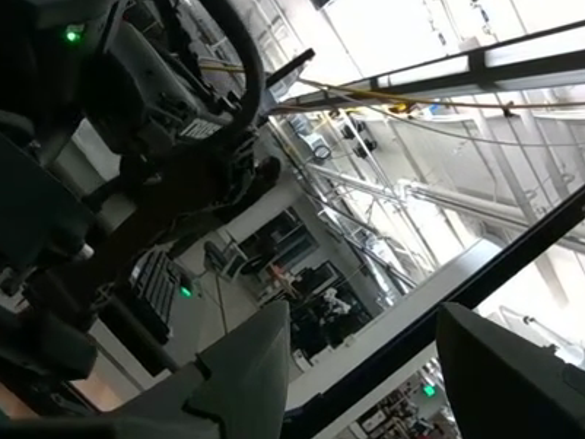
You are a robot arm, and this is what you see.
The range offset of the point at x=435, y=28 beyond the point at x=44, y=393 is 2.49 m.
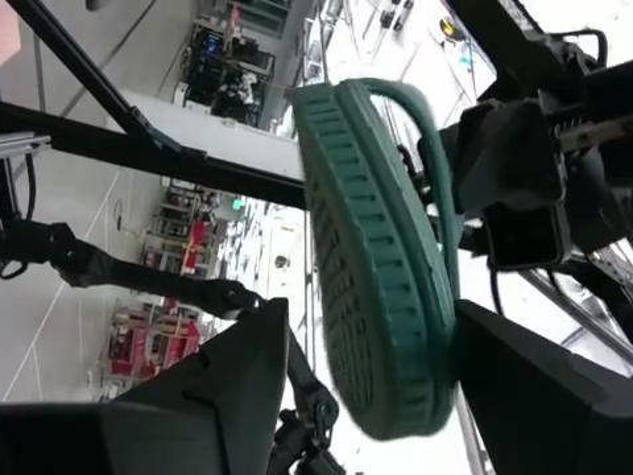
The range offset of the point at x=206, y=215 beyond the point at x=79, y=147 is 4.57 m.
